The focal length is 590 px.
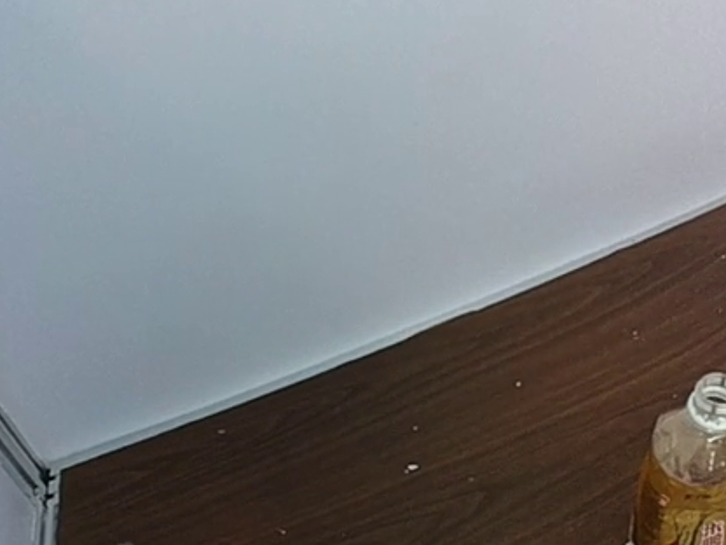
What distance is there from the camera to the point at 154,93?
1.615ft

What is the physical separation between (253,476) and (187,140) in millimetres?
319

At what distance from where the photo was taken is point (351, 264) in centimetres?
62.6

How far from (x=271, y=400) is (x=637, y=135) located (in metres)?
0.549

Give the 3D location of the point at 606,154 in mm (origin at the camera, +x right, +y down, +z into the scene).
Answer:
(300, -147, 674)

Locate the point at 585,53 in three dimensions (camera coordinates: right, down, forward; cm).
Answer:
(25.3, -25.2, 60.7)

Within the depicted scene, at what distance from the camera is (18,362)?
1.793 ft

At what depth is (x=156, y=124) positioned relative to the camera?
504 mm

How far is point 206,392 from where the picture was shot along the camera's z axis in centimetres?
63.1

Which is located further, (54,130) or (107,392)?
(107,392)

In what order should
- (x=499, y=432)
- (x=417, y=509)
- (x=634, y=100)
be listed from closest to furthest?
(x=417, y=509) < (x=499, y=432) < (x=634, y=100)

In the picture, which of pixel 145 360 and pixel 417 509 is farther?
pixel 145 360

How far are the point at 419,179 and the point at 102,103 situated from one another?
12.86 inches

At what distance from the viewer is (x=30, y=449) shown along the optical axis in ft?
1.933

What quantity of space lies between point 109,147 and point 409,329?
382 millimetres

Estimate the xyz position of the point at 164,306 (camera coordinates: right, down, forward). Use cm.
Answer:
(-20.3, 3.4, 57.7)

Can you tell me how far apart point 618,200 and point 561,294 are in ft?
0.530

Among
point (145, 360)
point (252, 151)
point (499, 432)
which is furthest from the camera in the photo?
point (145, 360)

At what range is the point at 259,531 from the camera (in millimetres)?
469

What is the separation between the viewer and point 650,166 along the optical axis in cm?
70.3

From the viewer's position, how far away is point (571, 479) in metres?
0.443

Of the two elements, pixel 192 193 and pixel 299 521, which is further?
pixel 192 193

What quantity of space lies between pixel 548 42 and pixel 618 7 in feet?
0.365
